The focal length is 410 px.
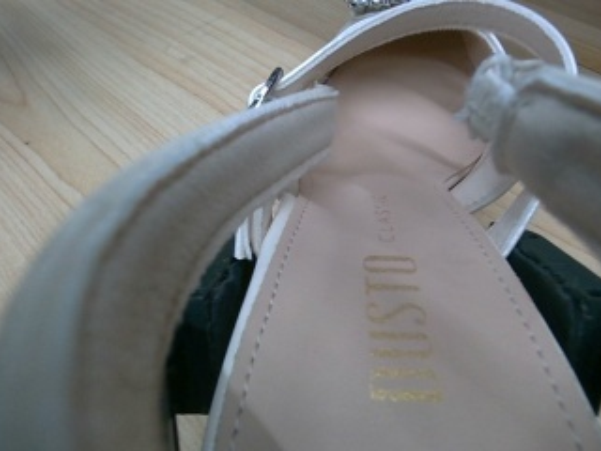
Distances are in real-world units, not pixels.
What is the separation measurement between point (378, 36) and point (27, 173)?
0.147 m

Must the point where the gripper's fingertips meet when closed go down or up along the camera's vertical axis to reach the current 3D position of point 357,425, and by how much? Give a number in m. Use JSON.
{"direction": "down", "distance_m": 0.021}

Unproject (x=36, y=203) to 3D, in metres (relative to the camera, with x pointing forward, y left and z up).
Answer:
(0.163, 0.099, 0.008)

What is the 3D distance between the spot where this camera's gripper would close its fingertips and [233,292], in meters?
0.044

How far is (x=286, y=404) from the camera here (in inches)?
2.27

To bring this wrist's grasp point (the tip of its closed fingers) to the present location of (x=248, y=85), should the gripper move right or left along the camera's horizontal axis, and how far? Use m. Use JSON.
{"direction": "left", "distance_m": 0.043}

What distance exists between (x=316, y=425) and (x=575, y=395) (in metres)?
0.038

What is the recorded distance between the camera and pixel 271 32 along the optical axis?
0.728 ft

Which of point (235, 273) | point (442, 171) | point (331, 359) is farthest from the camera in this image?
point (442, 171)

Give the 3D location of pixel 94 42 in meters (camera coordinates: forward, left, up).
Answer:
(0.227, 0.109, 0.098)

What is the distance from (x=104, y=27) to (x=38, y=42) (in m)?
0.034

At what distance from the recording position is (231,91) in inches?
7.66

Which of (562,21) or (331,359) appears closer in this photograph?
(331,359)

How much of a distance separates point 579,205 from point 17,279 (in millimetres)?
163

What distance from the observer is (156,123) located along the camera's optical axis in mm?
185

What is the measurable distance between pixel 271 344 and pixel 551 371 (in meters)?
0.043

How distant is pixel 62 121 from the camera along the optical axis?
190 mm

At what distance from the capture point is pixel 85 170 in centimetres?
17.1

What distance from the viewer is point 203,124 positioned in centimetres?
18.2

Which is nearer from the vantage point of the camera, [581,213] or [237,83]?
[581,213]

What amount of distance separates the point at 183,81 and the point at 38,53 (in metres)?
0.085

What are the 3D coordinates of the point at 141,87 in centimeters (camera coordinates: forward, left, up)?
(20.1, 7.5, 6.6)

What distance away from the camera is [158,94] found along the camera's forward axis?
0.646 ft

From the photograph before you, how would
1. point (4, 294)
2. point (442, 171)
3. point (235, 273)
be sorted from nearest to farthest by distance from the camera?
point (235, 273) → point (442, 171) → point (4, 294)

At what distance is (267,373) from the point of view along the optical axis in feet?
0.202

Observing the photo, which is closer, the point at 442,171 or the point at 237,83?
the point at 442,171

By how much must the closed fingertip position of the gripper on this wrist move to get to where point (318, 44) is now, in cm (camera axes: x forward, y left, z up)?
(10.1, 0.9, 10.1)
